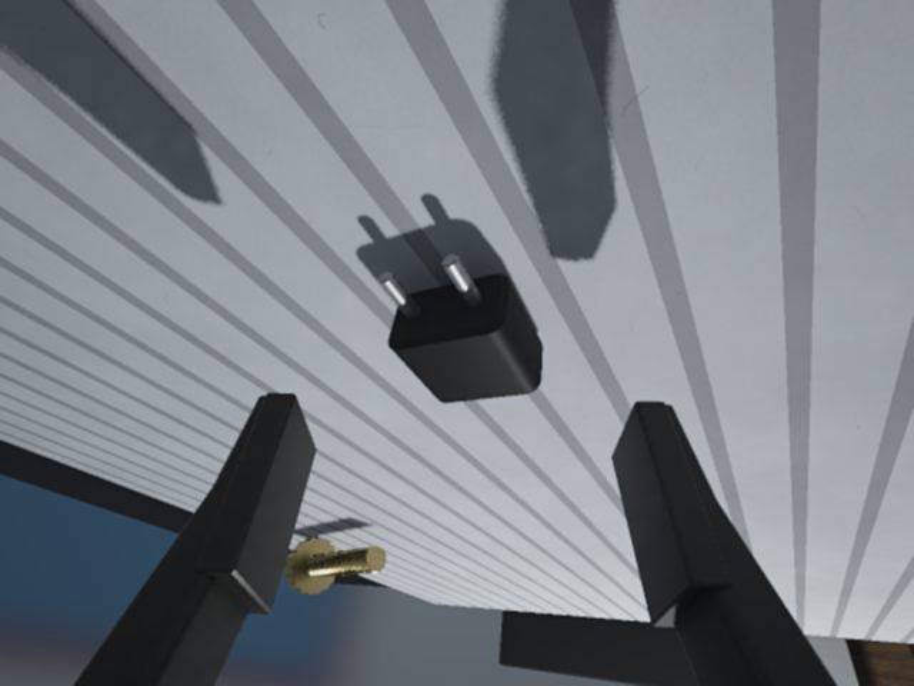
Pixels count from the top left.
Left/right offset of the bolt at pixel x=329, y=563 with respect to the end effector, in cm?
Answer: left 11.3 cm
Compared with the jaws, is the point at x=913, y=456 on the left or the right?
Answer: right
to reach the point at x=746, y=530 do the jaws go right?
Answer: yes
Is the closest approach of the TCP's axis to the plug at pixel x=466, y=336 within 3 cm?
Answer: yes
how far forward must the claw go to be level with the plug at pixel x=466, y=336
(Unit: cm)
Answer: 1.9 cm
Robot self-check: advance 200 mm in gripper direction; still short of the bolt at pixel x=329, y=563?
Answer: no
